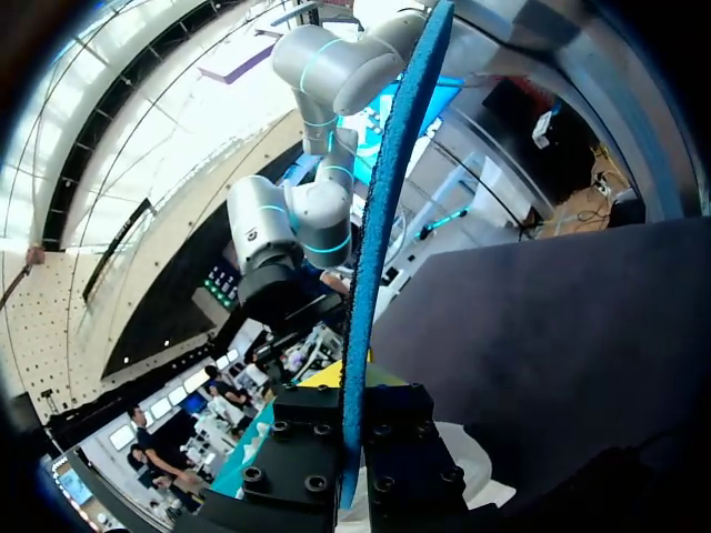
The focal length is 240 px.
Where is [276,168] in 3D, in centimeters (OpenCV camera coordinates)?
(-206.5, -275.6, 559.0)

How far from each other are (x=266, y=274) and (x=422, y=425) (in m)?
0.196

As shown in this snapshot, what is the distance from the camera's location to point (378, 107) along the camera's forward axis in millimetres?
1294

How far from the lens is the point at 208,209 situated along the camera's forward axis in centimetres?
476.8

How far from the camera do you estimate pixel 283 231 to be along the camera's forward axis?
309 mm

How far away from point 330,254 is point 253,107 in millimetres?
5355

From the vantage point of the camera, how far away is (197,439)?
353.3 cm

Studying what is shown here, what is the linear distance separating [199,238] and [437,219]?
18.093 feet

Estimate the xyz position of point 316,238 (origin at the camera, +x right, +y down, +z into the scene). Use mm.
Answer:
(-66, -59, 405)

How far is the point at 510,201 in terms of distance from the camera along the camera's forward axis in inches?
59.15

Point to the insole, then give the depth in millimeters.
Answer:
(383, 222), 57 millimeters

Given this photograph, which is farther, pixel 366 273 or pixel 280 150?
pixel 280 150

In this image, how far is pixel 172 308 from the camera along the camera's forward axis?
16.751 feet

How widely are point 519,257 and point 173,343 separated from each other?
25.620ft

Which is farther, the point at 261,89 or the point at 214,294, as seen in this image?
the point at 214,294

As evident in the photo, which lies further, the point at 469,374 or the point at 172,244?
the point at 172,244

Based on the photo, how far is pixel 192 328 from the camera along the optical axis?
559.8 cm

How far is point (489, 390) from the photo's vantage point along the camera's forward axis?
0.228 m
